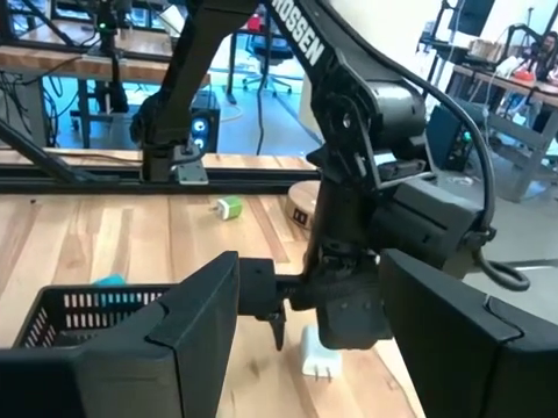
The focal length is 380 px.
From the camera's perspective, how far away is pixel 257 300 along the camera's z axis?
334 millimetres

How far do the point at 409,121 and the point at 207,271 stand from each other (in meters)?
0.234

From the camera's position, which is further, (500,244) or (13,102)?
(500,244)

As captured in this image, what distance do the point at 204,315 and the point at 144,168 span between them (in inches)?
24.12

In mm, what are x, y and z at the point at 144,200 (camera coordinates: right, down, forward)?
(-225, -15, 639)

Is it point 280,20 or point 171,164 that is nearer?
point 280,20

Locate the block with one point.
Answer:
[319, 355]

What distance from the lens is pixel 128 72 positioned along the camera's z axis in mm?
1477

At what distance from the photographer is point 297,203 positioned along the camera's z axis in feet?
2.116

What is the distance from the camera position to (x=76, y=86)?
2485 mm

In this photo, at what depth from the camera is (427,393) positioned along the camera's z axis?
3.22 inches

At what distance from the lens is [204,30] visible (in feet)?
1.427

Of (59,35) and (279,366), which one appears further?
(59,35)

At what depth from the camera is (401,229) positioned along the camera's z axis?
263 millimetres

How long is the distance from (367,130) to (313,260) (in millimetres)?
125

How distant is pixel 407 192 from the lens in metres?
0.267

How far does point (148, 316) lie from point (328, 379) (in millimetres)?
370

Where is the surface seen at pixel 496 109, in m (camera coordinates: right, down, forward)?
(1.978, -0.901, 3.397)
